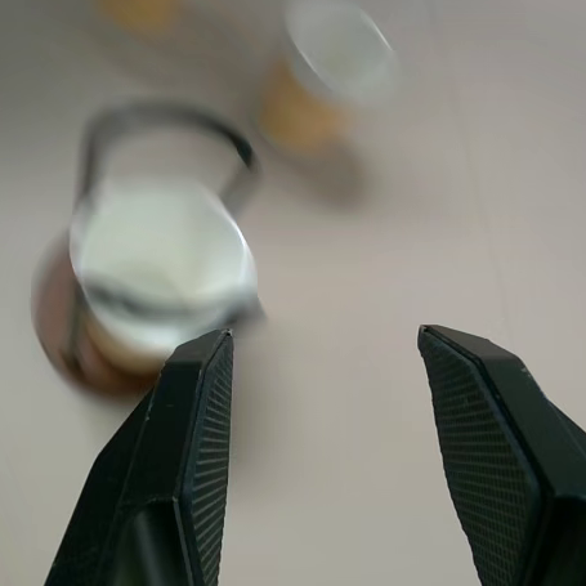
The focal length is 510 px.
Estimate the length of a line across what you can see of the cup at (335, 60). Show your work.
True size ≈ 10.0 cm
Endpoints: (312, 151), (351, 2)
Apparent size = √((351 - 312)² + (151 - 2)²) = 154 px
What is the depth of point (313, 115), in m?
0.327
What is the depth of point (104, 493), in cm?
6.3
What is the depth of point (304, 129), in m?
0.342
